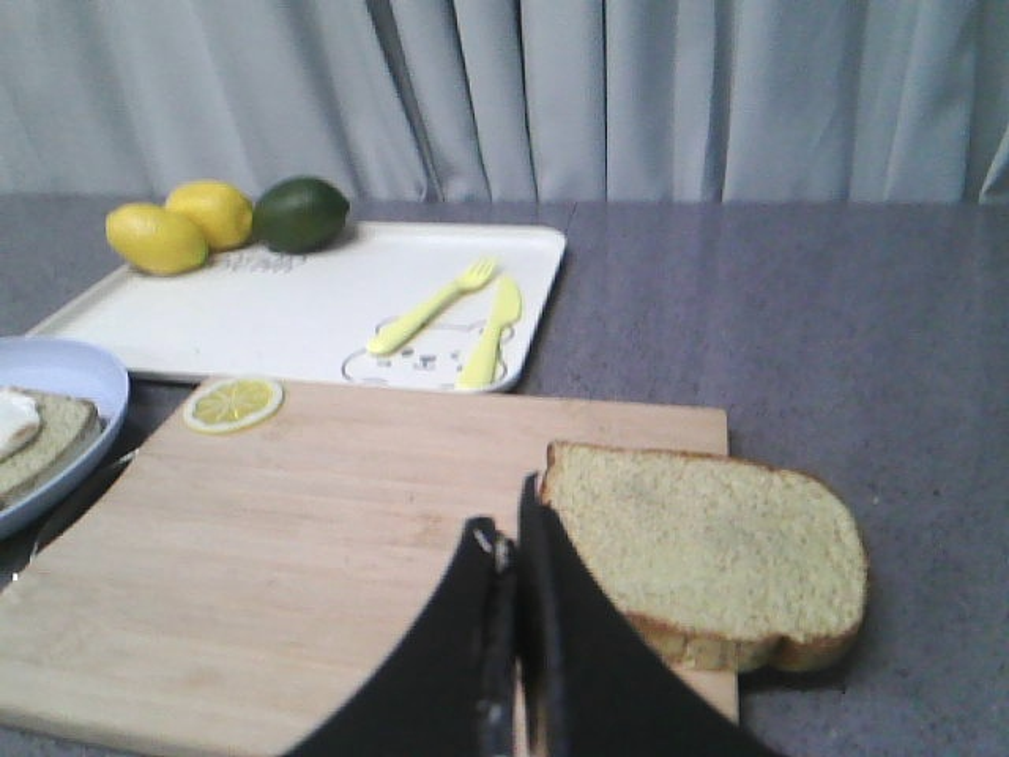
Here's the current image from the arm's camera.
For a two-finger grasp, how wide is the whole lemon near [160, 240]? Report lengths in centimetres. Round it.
5
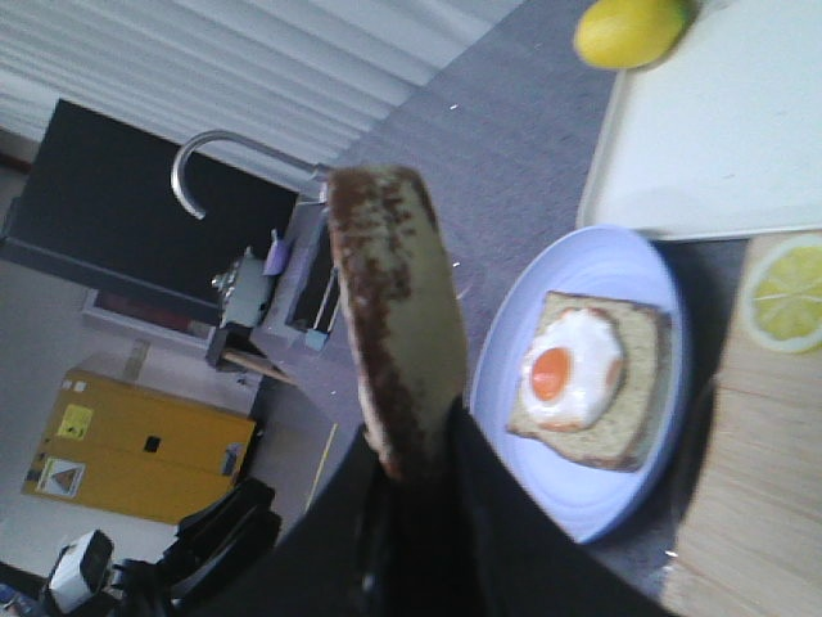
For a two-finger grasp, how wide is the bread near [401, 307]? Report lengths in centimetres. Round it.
2
